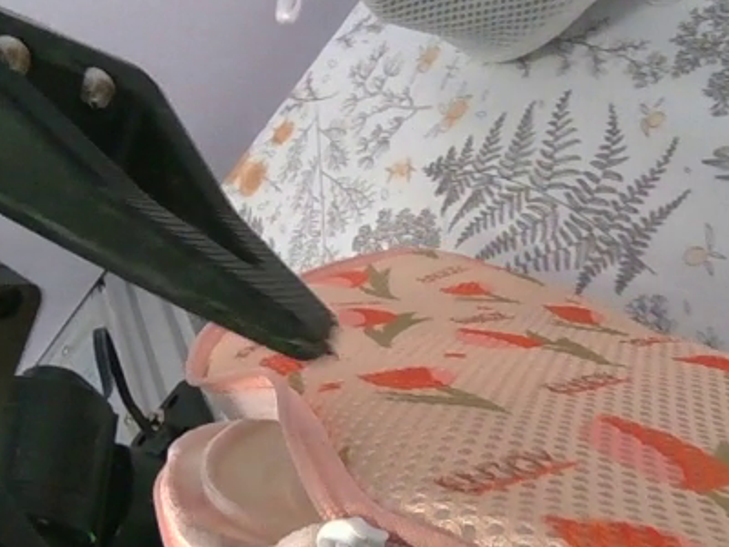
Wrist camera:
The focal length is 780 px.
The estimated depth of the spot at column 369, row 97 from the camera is five hundred fourteen millimetres.
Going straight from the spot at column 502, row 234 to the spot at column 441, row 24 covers one hundred ten millimetres.
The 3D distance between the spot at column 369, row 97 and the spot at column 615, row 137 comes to one hundred ninety-six millimetres.
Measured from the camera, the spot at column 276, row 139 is five hundred seventy-six millimetres away.
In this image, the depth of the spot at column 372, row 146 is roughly four hundred eighty-nine millimetres.
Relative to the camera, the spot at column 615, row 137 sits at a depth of three hundred sixty-one millimetres.
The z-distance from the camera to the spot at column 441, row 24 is four hundred one millimetres.
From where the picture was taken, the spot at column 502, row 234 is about three hundred eighty-two millimetres away.
